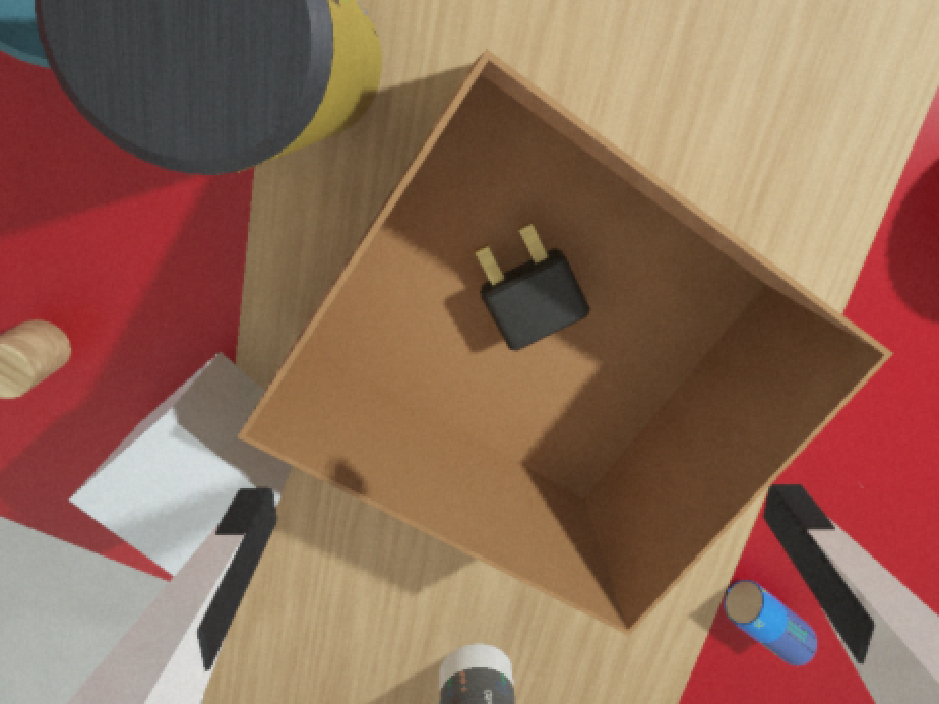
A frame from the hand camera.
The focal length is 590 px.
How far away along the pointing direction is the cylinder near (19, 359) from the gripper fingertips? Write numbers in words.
twelve centimetres
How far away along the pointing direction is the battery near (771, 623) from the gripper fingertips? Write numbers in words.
fourteen centimetres
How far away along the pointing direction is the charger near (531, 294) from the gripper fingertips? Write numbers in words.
fourteen centimetres
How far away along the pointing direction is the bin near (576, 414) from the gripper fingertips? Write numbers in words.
sixteen centimetres
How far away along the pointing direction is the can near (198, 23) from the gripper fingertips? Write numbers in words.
four centimetres
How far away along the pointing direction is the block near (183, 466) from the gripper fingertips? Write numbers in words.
ten centimetres
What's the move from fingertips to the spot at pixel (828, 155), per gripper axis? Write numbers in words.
fifteen centimetres to the right, five centimetres up, seventeen centimetres forward
